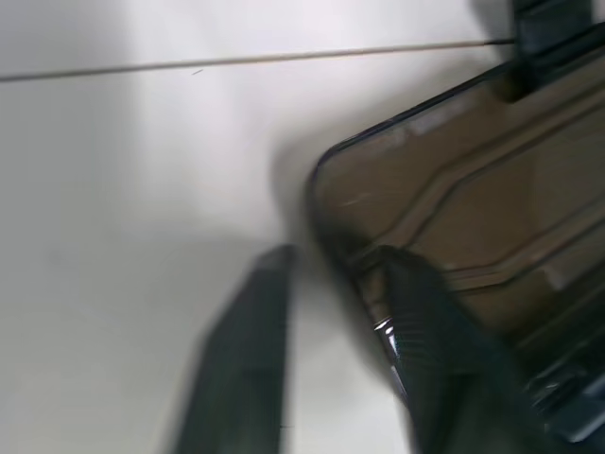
> From where this photo was taken, how far away is pixel <177, 196>?
The z-distance from the camera to pixel <177, 196> is 10.2 centimetres.
> I'm checking: pixel <591, 340> further than 6 centimetres from the camera?
yep
> Checking: how far is pixel <221, 204> from my camera right now?
From the lens, pixel <221, 204> is about 10.4 centimetres away.
> What's the 3D distance pixel <228, 63> to pixel <591, 340>?
Pixel <228, 63> and pixel <591, 340> are 12.4 centimetres apart.
